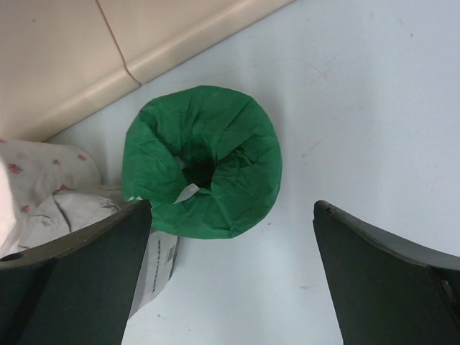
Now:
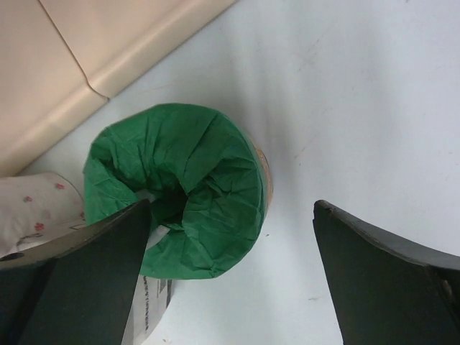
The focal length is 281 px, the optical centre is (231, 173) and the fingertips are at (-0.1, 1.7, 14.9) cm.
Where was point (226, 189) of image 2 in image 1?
[253, 160]
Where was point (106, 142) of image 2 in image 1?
[152, 110]
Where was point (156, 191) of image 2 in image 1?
[186, 160]
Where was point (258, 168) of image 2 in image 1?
[280, 147]
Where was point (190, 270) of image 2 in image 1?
[211, 229]
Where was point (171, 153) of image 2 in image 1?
[208, 126]
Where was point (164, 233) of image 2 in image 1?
[194, 190]
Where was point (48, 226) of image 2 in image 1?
[71, 188]
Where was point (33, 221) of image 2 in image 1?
[59, 182]
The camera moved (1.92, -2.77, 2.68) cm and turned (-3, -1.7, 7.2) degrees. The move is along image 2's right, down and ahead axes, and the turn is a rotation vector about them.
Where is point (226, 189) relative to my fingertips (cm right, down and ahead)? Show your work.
In image 1: (253, 160)
Lens distortion: small
Without the rotation = (253, 160) rotated by (3, 1.7, -7.2) degrees = (259, 142)
Shift in y = 142 - 189 = -47 px
Pixels from centre = 142 - 173 = -31 px
Depth = (focal length * move down - pixels from centre * move ahead) / shift = (281 * (-2.77) - (-31) * 2.68) / (-47) = (-778.37 - (-83.08)) / (-47) = -695.29 / (-47) = 14.8 cm
Right of the camera = (x - centre x) * depth / focal length = (226 - 231) * 14.8 / 281 = -0.3 cm
Down from the camera = (y - centre y) * depth / focal length = (189 - 173) * 14.8 / 281 = 0.8 cm
Offset = (right, down, depth) - fingertips = (-0.3, 0.8, 14.8) - (-0.1, 1.7, 14.9) = (-0.2, -0.9, -0.1) cm
Would closing now pinch that exact spot? maybe
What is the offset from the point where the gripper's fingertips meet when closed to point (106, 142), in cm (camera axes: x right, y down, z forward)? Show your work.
In image 1: (152, 110)
Lens distortion: small
Without the rotation = (152, 110) rotated by (3, 1.7, -7.2) degrees = (152, 105)
Shift in x = 152 - 106 = 46 px
Pixels from centre = 152 - 231 = -79 px
Depth = (focal length * move right - pixels from centre * move ahead) / shift = (281 * 1.92 - (-79) * 2.68) / 46 = (539.52 - (-211.72)) / 46 = 751.24 / 46 = 16.3 cm
Right of the camera = (x - centre x) * depth / focal length = (106 - 231) * 16.3 / 281 = -7.3 cm
Down from the camera = (y - centre y) * depth / focal length = (142 - 173) * 16.3 / 281 = -1.8 cm
Offset = (right, down, depth) - fingertips = (-7.3, -1.8, 16.3) - (-0.1, 1.7, 14.9) = (-7.2, -3.5, 1.4) cm
Would closing now pinch that exact spot? no
